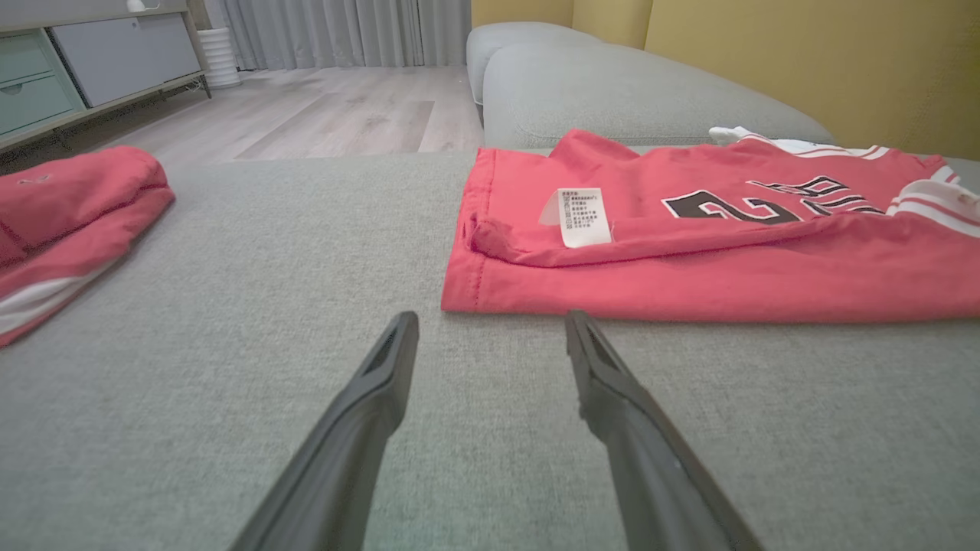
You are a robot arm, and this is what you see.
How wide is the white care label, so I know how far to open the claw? ~1.0 inches
